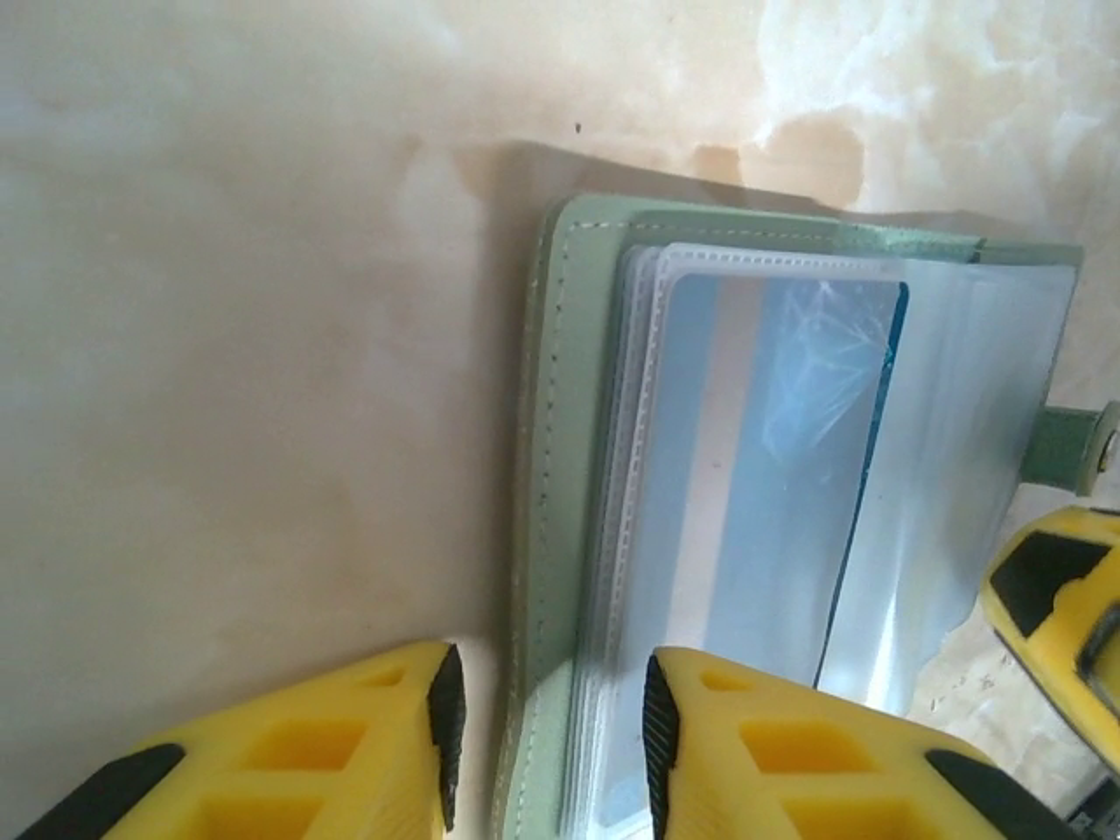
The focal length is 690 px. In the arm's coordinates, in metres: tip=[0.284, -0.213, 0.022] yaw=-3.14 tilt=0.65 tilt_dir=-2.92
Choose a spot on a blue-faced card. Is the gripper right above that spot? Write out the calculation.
Blue-faced card: pixel (770, 455)
Going straight down, the gripper lands at: (537, 662)
Gap right in the picture ≈ 0.044 m
Gap up in the picture ≈ 0.023 m
Picture right, in the arm's axes = (cos(yaw), sin(yaw)) = (cos(-3.14), sin(-3.14)) = (-1.000, -0.002)
Picture up, in the arm's axes = (-sin(yaw), cos(yaw)) = (0.002, -1.000)
Move = gap right × picture right + gap up × picture up = 0.044 × (-1.000, -0.002) + 0.023 × (0.002, -1.000) = (-0.044, -0.023) m
New position = tip + move = (0.284, -0.213) + (-0.044, -0.023) = (0.240, -0.236) m
Distance to move = √((-0.044)² + (-0.023)²) = 0.050 m
Lined up (within 0.02 m)? 0.050 ≥ 0.02, so no
